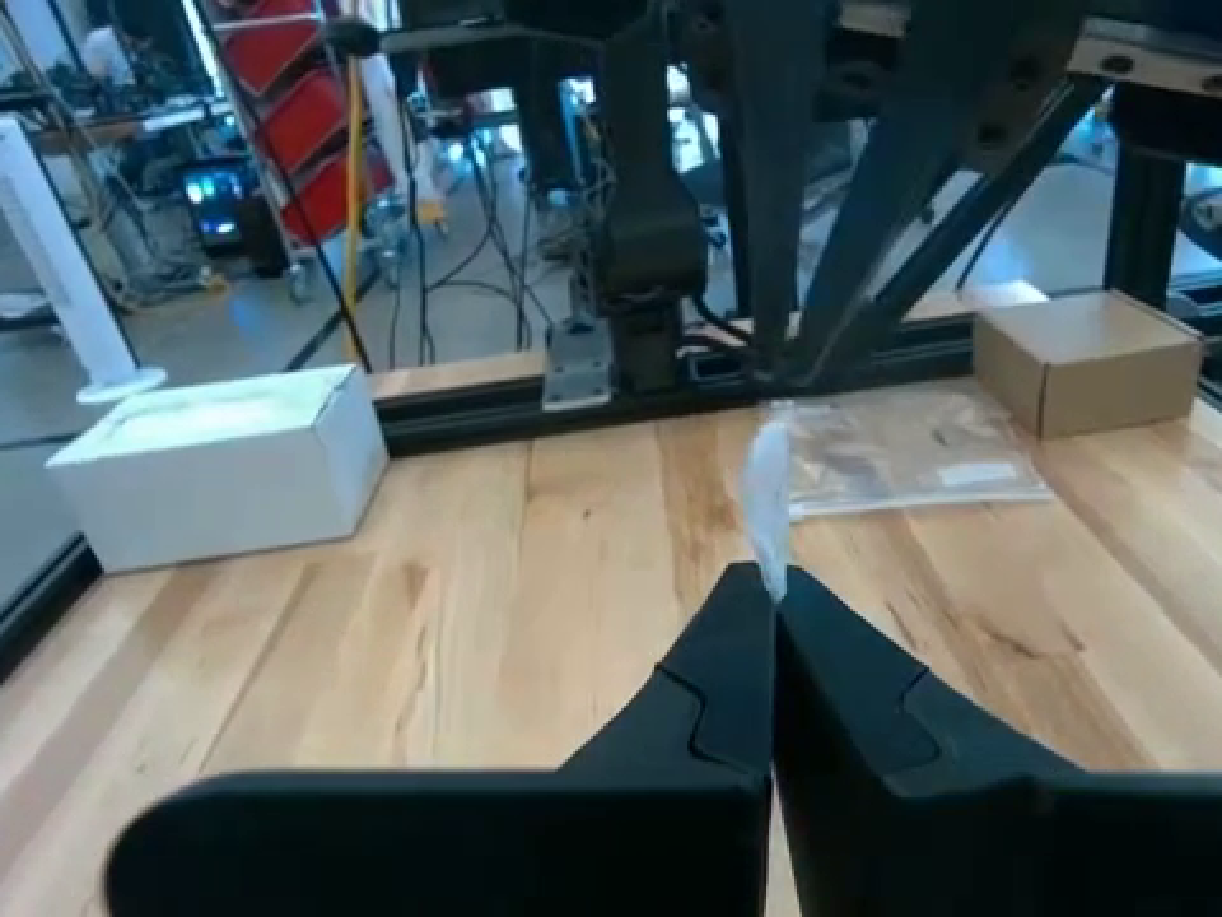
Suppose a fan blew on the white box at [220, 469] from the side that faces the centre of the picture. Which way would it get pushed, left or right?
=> left
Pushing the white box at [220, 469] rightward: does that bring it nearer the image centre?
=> yes
